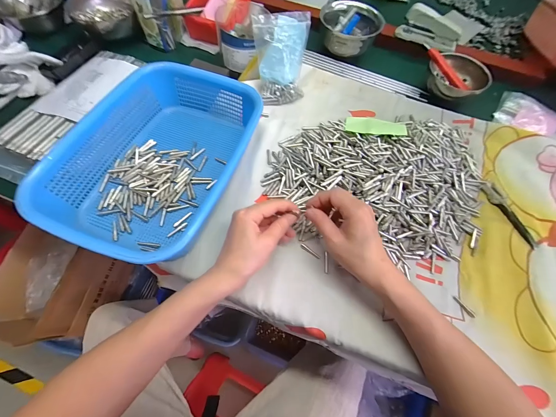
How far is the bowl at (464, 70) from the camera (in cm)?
47.3
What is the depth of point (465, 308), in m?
0.298
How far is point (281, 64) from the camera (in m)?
0.400
